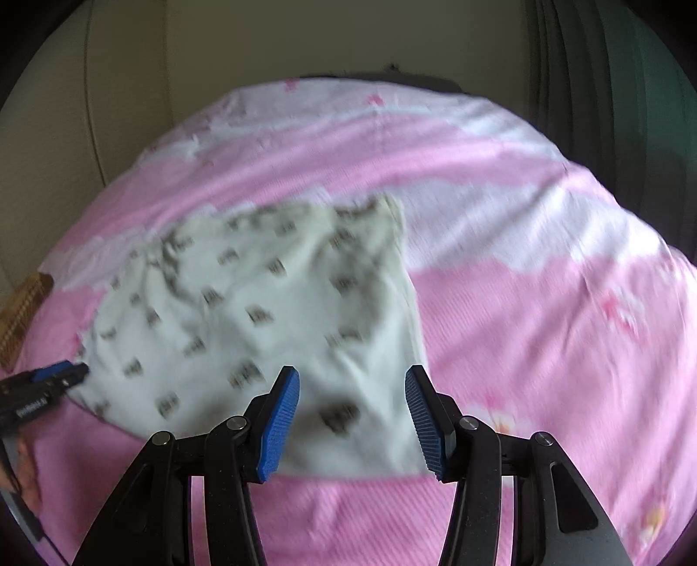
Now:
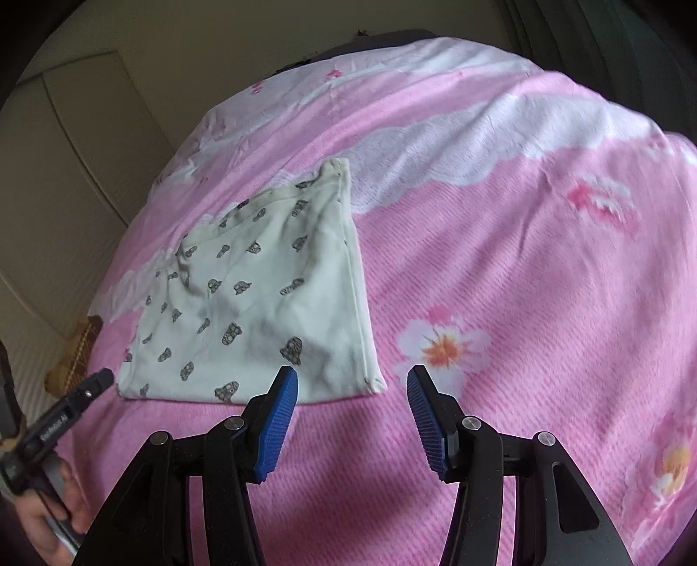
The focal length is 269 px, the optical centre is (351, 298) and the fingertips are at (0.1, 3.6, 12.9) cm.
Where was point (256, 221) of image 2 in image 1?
[282, 236]
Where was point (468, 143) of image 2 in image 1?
[527, 229]
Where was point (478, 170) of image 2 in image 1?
[534, 260]
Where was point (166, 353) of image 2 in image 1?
[134, 366]
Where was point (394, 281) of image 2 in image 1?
[449, 356]
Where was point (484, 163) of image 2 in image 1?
[538, 254]
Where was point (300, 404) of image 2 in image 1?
[343, 480]
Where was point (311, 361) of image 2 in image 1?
[369, 436]
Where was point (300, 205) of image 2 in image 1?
[341, 235]
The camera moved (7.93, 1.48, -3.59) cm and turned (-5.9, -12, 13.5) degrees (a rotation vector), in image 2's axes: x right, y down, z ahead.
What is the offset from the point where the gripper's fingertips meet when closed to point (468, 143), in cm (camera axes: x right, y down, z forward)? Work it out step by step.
In image 1: (527, 229)
Lens distortion: too large to triangulate
Estimated depth ≈ 20.7 cm
Right of the camera ≈ 11.2 cm
Down from the camera ≈ -14.9 cm
Offset = (right, down, depth) - fingertips = (11.2, -14.9, 20.7) - (0.1, 3.6, 12.9) = (11.1, -18.5, 7.8) cm
Is that point where the fingertips would close? no
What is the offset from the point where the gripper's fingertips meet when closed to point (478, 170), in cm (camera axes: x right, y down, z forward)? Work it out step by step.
In image 1: (534, 260)
Lens distortion: too large to triangulate
Estimated depth ≈ 19.5 cm
Right of the camera ≈ 11.1 cm
Down from the camera ≈ -11.2 cm
Offset = (right, down, depth) - fingertips = (11.1, -11.2, 19.5) - (0.1, 3.6, 12.9) = (11.0, -14.8, 6.6) cm
Is that point where the fingertips would close? no
